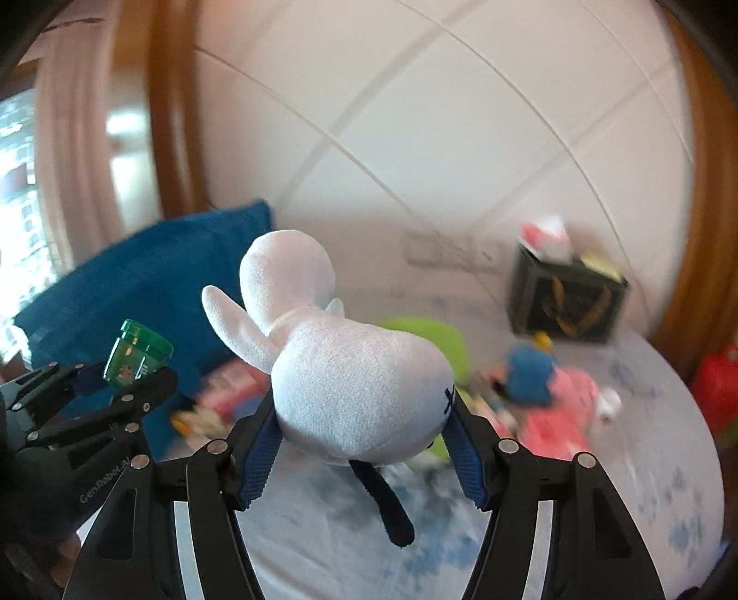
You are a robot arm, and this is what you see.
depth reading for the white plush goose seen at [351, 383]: 3.5 inches
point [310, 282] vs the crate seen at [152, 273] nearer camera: point [310, 282]
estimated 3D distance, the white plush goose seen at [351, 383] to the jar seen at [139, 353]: 5.6 inches
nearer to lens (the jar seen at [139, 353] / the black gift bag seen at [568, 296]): the jar
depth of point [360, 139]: 24.0 inches
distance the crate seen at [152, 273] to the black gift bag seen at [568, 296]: 30.0 inches
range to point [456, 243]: 26.8 inches
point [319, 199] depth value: 28.4 inches
